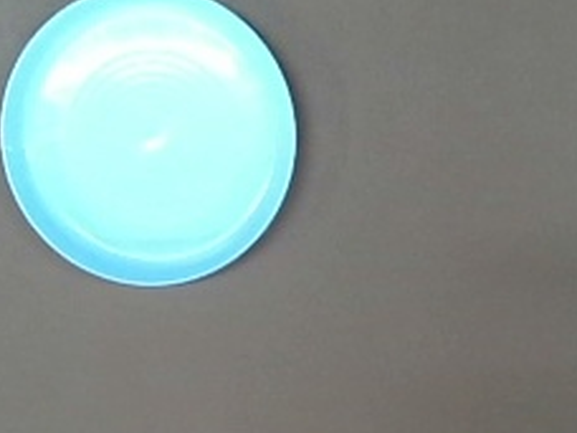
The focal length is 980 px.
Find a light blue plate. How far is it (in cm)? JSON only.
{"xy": [148, 127], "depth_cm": 62.1}
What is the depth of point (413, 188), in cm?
62.7
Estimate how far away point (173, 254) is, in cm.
63.4
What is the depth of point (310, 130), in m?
0.62
